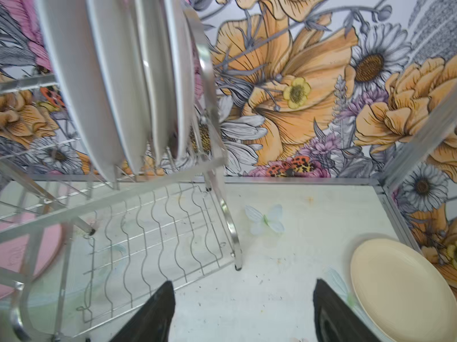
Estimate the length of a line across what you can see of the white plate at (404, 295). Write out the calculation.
Physical span ≈ 17.6 cm
Edge pixels: (372, 320), (437, 270)
Span in pixels = sqrt((437 - 372)^2 + (320 - 270)^2) = 82 px
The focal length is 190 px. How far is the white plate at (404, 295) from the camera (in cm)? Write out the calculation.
Depth = focal length * physical span / span in pixels = 190 * 17.6 / 82 = 40.8 cm
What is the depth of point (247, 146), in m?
0.535
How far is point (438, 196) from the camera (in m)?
0.469
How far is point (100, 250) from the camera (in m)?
0.456
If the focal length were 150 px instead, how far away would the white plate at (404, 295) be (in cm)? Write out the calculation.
Depth = focal length * physical span / span in pixels = 150 * 17.6 / 82 = 32.2 cm
